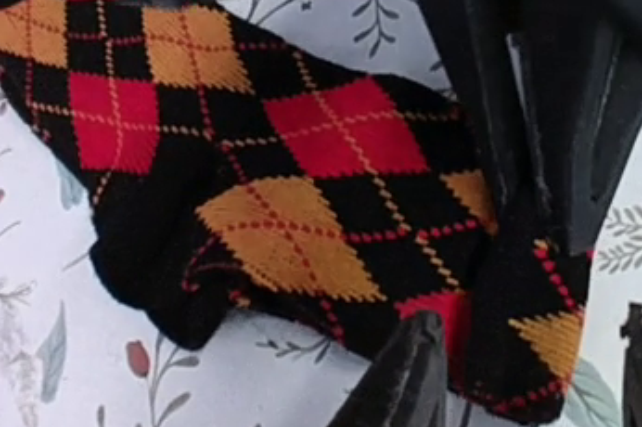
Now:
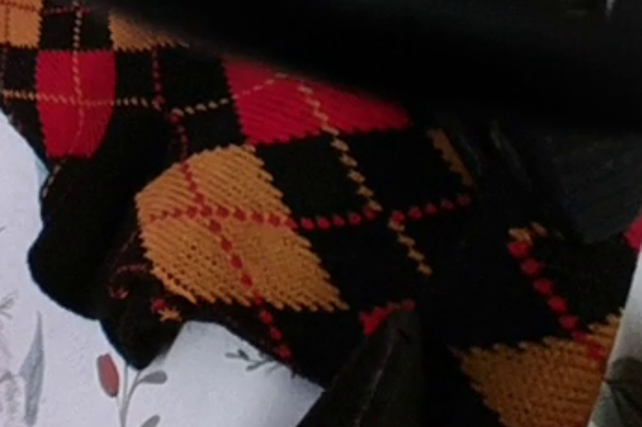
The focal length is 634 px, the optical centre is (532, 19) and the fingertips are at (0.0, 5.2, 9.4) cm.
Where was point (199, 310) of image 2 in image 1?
[275, 298]
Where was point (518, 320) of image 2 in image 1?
[525, 304]
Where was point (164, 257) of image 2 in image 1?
[251, 257]
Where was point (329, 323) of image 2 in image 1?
[371, 311]
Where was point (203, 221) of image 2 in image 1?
[279, 232]
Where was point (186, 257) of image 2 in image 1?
[269, 257]
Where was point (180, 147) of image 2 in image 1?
[235, 172]
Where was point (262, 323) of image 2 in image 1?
[323, 309]
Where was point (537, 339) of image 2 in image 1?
[543, 315]
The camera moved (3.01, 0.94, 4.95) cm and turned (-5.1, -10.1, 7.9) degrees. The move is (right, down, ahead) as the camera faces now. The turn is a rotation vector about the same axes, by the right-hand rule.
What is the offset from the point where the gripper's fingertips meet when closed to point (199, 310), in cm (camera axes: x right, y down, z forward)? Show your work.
Match in image 1: (275, 298)
Lens distortion: too large to triangulate
Depth ≈ 9.8 cm
Right of the camera ≈ -6.2 cm
Down from the camera ≈ 5.4 cm
Offset = (right, down, depth) - fingertips = (-6.2, 5.4, 9.8) - (0.0, 5.2, 9.4) = (-6.2, 0.2, 0.4) cm
If I closed now, would that point be between the fingertips? no
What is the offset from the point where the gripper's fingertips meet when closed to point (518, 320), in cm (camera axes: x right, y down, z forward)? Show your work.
Match in image 1: (525, 304)
Lens distortion: noticeable, but triangulation still works here
Without the rotation = (525, 304) rotated by (5.1, 10.1, -7.9) degrees = (671, 234)
Disparity in x = 671 - 518 = 153 px
Pixels from centre = 671 - 532 = 139 px
Depth = (focal length × move right - pixels from centre × move ahead) / disparity = (634 × 3.01 - 139 × 4.95) / 153 = (1908.34 - 688.05) / 153 = 1220.29 / 153 = 8.0 cm
Right of the camera ≈ -0.2 cm
Down from the camera ≈ 4.1 cm
Offset = (right, down, depth) - fingertips = (-0.2, 4.1, 8.0) - (0.0, 5.2, 9.4) = (-0.2, -1.1, -1.4) cm
If I closed now, would that point be between the fingertips? maybe
